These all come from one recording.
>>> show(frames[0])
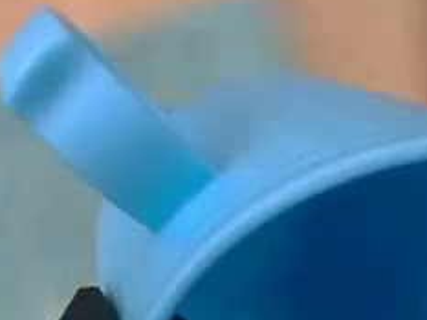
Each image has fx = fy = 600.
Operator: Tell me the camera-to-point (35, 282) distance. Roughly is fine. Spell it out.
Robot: twenty-three centimetres
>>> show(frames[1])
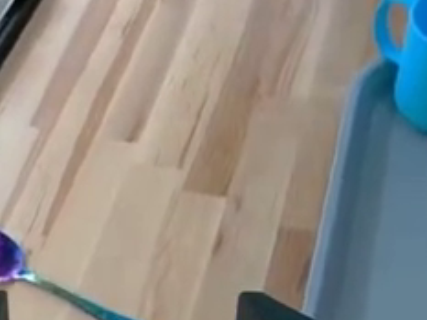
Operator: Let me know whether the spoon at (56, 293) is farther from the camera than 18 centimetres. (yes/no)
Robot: yes
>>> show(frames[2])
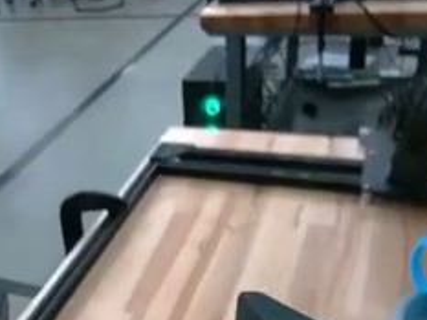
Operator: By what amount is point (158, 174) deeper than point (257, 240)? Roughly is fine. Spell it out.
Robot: sixteen centimetres
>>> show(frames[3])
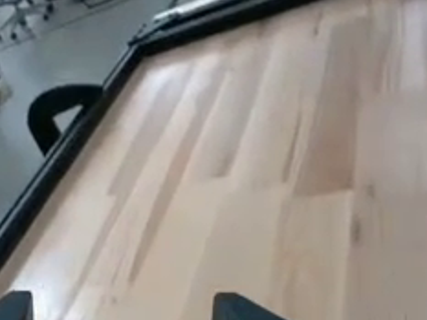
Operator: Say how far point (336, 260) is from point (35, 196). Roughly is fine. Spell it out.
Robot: thirty centimetres
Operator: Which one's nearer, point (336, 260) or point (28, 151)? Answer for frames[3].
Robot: point (336, 260)
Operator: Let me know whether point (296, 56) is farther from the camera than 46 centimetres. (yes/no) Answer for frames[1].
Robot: yes
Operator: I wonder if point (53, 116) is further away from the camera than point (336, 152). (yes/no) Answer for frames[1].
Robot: yes
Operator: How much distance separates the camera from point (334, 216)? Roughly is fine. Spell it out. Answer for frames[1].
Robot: forty-five centimetres
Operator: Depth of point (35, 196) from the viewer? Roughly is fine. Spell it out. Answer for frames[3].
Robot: fifty-four centimetres
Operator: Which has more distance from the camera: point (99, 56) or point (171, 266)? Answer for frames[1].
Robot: point (99, 56)
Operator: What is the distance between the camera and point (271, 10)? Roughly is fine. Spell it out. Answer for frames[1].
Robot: sixty-five centimetres
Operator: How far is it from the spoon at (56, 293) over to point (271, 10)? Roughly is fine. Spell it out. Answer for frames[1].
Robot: thirty-seven centimetres
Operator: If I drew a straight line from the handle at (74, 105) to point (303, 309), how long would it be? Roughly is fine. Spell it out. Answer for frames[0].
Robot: nine centimetres
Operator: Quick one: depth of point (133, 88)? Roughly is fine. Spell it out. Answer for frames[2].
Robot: three hundred seventy-five centimetres
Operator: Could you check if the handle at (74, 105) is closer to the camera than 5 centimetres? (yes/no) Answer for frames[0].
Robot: no
